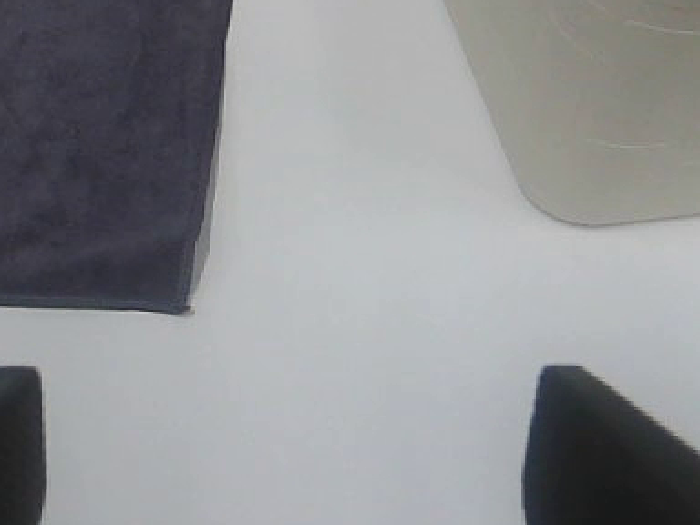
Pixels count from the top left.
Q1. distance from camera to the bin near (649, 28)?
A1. approx. 34.1cm

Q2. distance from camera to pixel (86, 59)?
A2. approx. 49.8cm

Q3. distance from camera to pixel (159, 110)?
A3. approx. 48.0cm

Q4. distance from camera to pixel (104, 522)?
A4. approx. 35.8cm

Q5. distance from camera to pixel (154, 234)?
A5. approx. 43.3cm

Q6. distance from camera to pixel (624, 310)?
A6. approx. 42.9cm

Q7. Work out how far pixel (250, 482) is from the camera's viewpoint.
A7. approx. 37.1cm

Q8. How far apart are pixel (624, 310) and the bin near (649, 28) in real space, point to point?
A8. approx. 14.0cm

